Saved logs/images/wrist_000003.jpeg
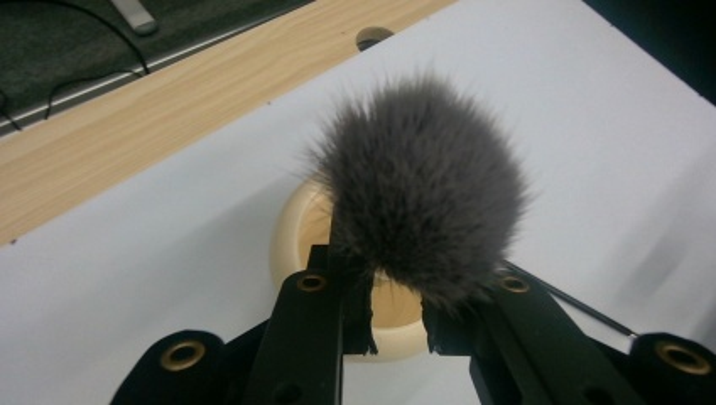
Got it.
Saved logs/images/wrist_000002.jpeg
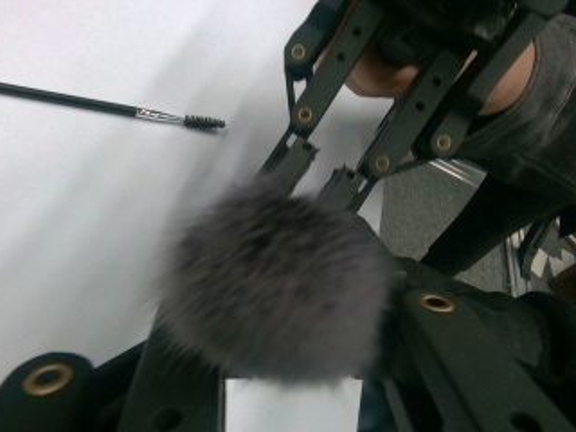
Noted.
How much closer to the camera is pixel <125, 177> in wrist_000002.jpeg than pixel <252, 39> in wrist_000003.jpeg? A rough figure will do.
16 cm
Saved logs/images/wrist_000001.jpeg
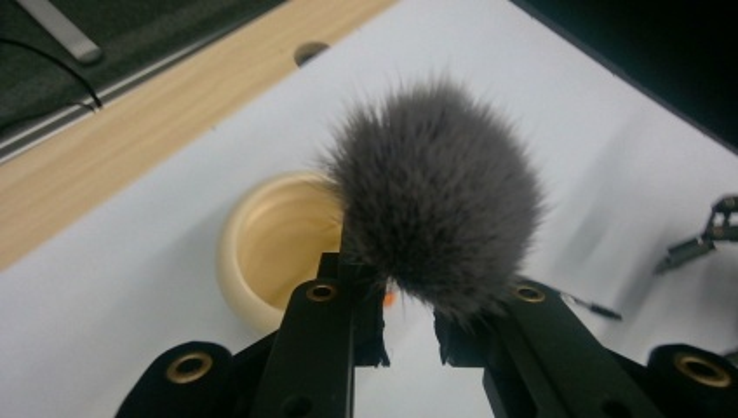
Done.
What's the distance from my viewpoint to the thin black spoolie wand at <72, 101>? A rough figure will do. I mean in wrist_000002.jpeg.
about 22 cm
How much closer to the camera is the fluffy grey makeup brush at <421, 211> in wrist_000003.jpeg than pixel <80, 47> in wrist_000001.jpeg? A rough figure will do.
104 cm
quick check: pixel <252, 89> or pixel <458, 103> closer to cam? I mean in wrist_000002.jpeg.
pixel <458, 103>
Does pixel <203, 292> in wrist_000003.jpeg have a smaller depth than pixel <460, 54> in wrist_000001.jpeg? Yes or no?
yes
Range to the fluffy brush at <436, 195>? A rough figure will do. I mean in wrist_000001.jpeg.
about 7 cm
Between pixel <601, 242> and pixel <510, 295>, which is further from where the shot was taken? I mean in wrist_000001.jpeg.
pixel <601, 242>
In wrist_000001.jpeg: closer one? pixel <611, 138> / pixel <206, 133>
pixel <206, 133>
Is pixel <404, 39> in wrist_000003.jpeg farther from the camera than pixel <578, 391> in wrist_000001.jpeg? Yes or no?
yes
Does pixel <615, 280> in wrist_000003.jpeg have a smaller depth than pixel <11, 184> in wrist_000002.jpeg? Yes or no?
no
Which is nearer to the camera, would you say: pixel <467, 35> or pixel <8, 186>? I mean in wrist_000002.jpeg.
pixel <467, 35>
